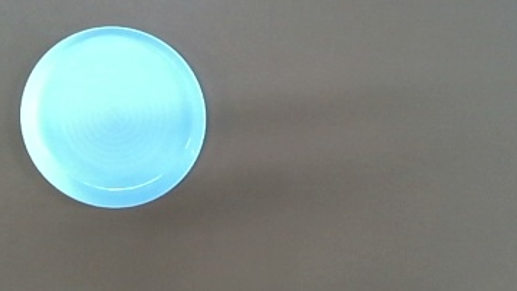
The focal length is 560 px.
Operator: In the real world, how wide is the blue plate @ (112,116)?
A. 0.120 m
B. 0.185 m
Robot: B
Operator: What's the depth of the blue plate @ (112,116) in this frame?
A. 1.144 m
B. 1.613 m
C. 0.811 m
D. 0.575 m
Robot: D
